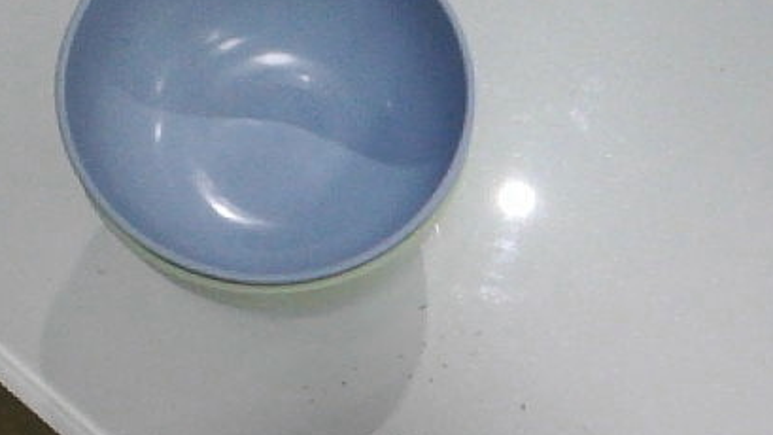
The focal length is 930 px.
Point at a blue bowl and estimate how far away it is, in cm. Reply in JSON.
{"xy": [265, 72], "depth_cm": 36.4}
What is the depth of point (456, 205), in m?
0.376
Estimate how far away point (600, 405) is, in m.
0.342
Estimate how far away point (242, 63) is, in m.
0.361
